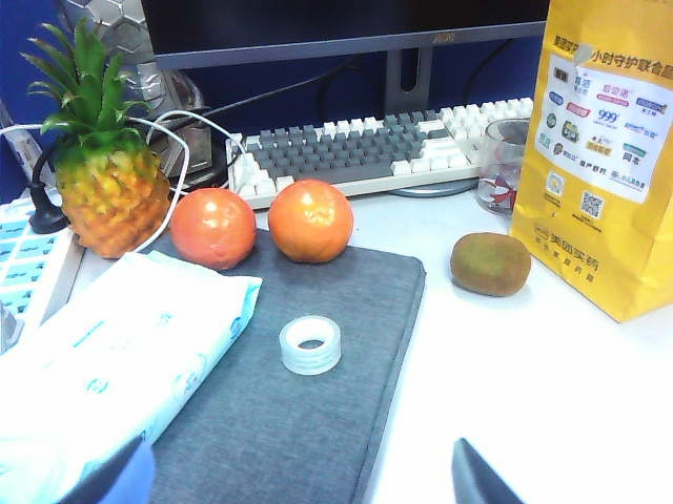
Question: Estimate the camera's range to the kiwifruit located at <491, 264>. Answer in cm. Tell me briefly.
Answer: 42.7 centimeters from the camera.

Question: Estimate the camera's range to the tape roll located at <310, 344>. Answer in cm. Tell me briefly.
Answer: 37.5 centimeters from the camera.

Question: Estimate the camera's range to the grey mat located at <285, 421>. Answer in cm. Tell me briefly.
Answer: 32.6 centimeters from the camera.

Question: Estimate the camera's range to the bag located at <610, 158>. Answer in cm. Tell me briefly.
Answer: 37.3 centimeters from the camera.

